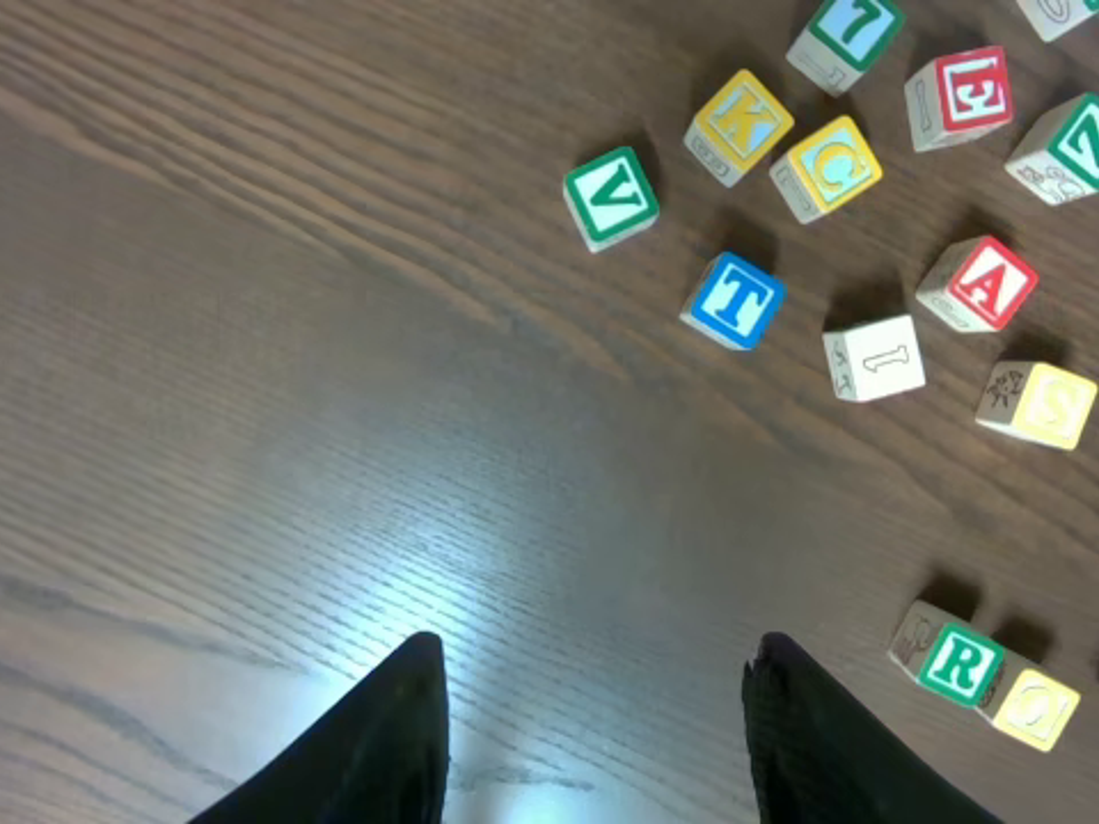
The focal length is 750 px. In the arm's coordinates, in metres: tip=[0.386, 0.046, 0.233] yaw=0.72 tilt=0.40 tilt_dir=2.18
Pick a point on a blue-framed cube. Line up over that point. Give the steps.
Blue-framed cube: pixel (736, 298)
Where the gripper would land: (562, 456)
Error right in the image ≈ 0.069 m
Error up in the image ≈ 0.068 m
Image right, in the arm's axes = (cos(yaw), sin(yaw)) = (cos(0.72), sin(0.72)) = (0.752, 0.659)
Image up, in the arm's axes = (-sin(yaw), cos(yaw)) = (-0.659, 0.752)
Move = error right × image right + error up × image up = 0.069 × (0.752, 0.659) + 0.068 × (-0.659, 0.752) = (0.007, 0.097) m
Target = tip + move = (0.386, 0.046) + (0.007, 0.097) = (0.393, 0.143) m
Distance to move = √(0.007² + 0.097²) = 0.097 m
Lined up to begin with (within 0.02 m)? 0.097 ≥ 0.02, so no
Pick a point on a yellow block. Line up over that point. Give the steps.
Yellow block: pixel (1040, 701)
Where the gripper would land: (562, 456)
Error right in the image ≈ 0.209 m
Error up in the image ≈ -0.102 m
Image right, in the arm's axes = (cos(yaw), sin(yaw)) = (cos(0.72), sin(0.72)) = (0.752, 0.659)
Image up, in the arm's axes = (-sin(yaw), cos(yaw)) = (-0.659, 0.752)
Move = error right × image right + error up × image up = 0.209 × (0.752, 0.659) + (-0.102) × (-0.659, 0.752) = (0.224, 0.061) m
Target = tip + move = (0.386, 0.046) + (0.224, 0.061) = (0.610, 0.107) m
Distance to move = √(0.224² + 0.061²) = 0.232 m
Lined up to begin with (within 0.02 m)? 0.232 ≥ 0.02, so no
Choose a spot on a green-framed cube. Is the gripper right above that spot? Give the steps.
Green-framed cube: pixel (614, 207)
Where the gripper would land: (562, 456)
Error right in the image ≈ 0.019 m
Error up in the image ≈ 0.104 m
Image right, in the arm's axes = (cos(yaw), sin(yaw)) = (cos(0.72), sin(0.72)) = (0.752, 0.659)
Image up, in the arm's axes = (-sin(yaw), cos(yaw)) = (-0.659, 0.752)
Move = error right × image right + error up × image up = 0.019 × (0.752, 0.659) + 0.104 × (-0.659, 0.752) = (-0.054, 0.091) m
Target = tip + move = (0.386, 0.046) + (-0.054, 0.091) = (0.332, 0.137) m
Distance to move = √((-0.054)² + 0.091²) = 0.106 m
Lined up (within 0.02 m)? 0.106 ≥ 0.02, so no
